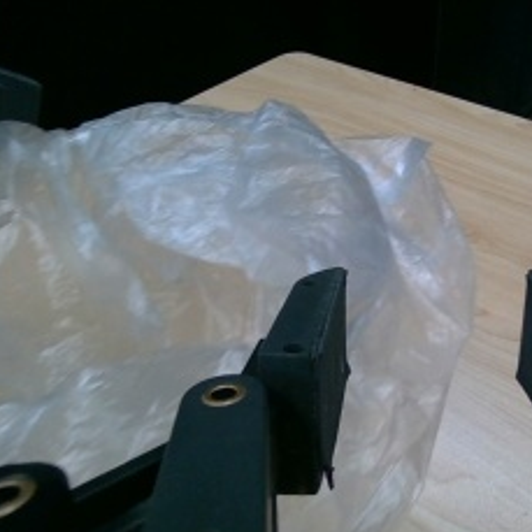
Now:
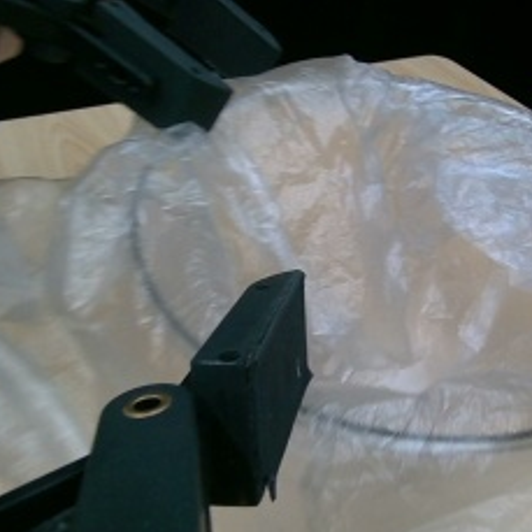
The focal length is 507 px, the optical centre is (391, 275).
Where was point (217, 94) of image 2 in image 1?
moved
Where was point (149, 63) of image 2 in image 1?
out of view
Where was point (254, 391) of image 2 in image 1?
on the gripper
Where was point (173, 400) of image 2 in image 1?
on the gripper
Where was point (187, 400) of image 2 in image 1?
on the gripper
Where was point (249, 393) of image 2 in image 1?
on the gripper
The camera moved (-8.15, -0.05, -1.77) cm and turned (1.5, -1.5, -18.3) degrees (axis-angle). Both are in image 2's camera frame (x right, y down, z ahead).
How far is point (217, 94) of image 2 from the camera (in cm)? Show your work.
In image 1: it moved, so can't triangulate
Estimated depth ≈ 15.4 cm
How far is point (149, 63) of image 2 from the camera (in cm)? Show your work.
In image 1: out of view, so can't triangulate
Estimated depth ≈ 14.8 cm
